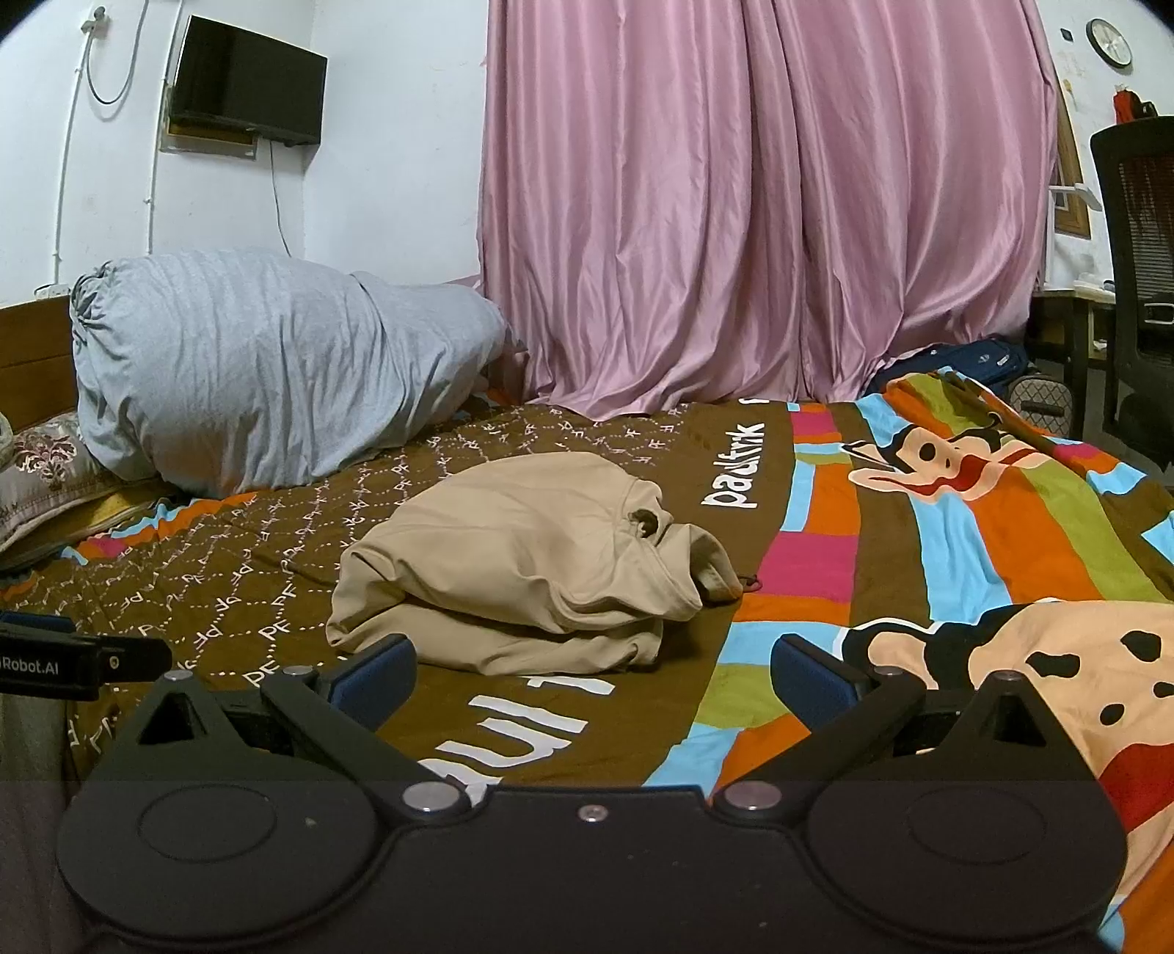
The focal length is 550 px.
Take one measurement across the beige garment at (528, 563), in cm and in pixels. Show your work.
Real size ≈ 28.3 cm
Endpoints: (341, 567), (729, 560)
Size in pixels = √((729 - 341)² + (567 - 560)²) = 388 px
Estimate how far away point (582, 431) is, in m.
1.028
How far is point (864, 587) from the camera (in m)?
0.411
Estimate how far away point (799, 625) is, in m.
0.367
